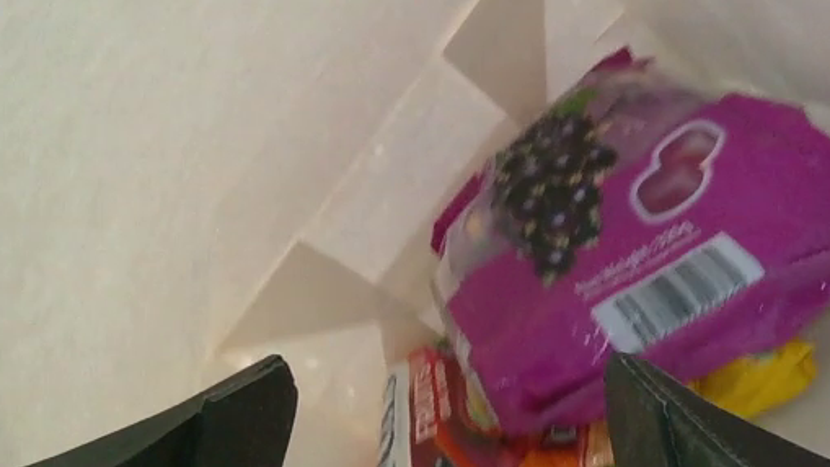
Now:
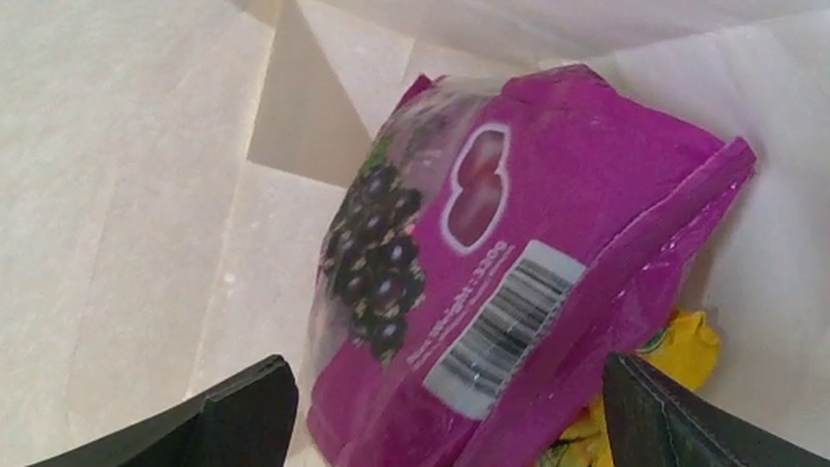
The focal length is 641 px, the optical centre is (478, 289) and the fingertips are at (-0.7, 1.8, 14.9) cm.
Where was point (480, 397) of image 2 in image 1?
[632, 339]
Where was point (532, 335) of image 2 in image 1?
[697, 308]
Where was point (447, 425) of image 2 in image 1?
[598, 350]
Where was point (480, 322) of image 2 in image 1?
[659, 281]
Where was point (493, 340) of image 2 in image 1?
[665, 299]
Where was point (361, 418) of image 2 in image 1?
[513, 318]
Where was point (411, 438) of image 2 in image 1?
[561, 349]
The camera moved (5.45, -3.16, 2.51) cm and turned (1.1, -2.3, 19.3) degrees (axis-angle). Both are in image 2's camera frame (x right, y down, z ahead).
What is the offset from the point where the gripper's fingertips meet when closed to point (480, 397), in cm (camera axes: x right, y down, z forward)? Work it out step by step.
Same point in image 1: (632, 339)
Lens distortion: small
Without the rotation = (632, 339) rotated by (-1.1, 2.3, -19.3) degrees = (669, 293)
Disparity in x = 669 - 480 = 189 px
Pixels from centre = 669 - 478 = 191 px
Depth = (focal length · move right - pixels from centre · move ahead) / disparity = (641 · 5.45 - 191 · 2.51) / 189 = (3493.45 - 479.41) / 189 = 3014.04 / 189 = 15.9 cm
Right of the camera = (x - centre x) · depth / focal length = (480 - 478) · 15.9 / 641 = 0.0 cm
Down from the camera = (y - centre y) · depth / focal length = (397 - 289) · 15.9 / 641 = 2.7 cm
Offset = (right, down, depth) - fingertips = (0.0, 2.7, 15.9) - (-0.7, 1.8, 14.9) = (0.7, 0.9, 1.0) cm
Between the fingers? maybe
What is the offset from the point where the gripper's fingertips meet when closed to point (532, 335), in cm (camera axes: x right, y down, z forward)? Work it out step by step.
Same point in image 1: (697, 308)
Lens distortion: small
Without the rotation = (697, 308) rotated by (-1.1, 2.3, -19.3) degrees = (722, 242)
Disparity in x = 722 - 532 = 190 px
Pixels from centre = 722 - 478 = 244 px
Depth = (focal length · move right - pixels from centre · move ahead) / disparity = (641 · 5.45 - 244 · 2.51) / 190 = (3493.45 - 612.44) / 190 = 2881.01 / 190 = 15.2 cm
Right of the camera = (x - centre x) · depth / focal length = (532 - 478) · 15.2 / 641 = 1.3 cm
Down from the camera = (y - centre y) · depth / focal length = (335 - 289) · 15.2 / 641 = 1.1 cm
Offset = (right, down, depth) - fingertips = (1.3, 1.1, 15.2) - (-0.7, 1.8, 14.9) = (2.0, -0.7, 0.3) cm
Between the fingers? maybe
